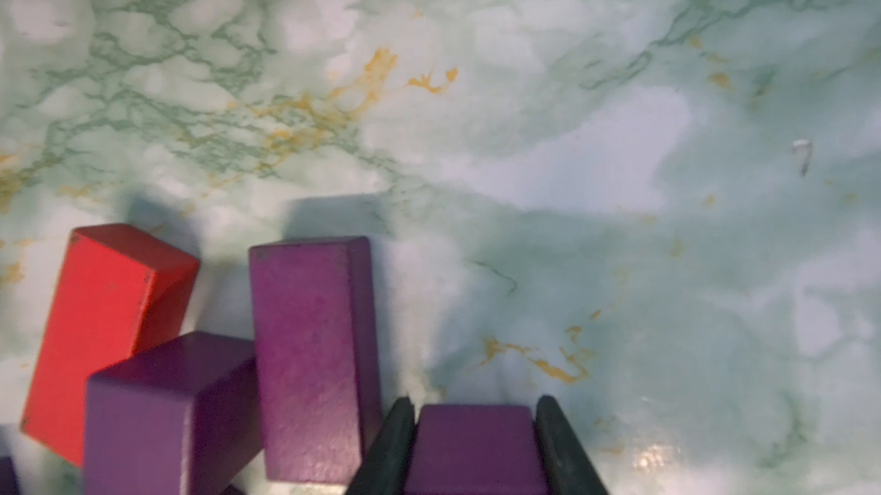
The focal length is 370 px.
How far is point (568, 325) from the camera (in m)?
0.10
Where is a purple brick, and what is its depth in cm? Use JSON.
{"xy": [313, 294], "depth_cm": 9.6}
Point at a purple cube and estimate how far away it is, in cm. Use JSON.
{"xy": [477, 493], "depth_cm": 6.5}
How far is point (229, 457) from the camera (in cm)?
9.7
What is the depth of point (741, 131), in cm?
9.6
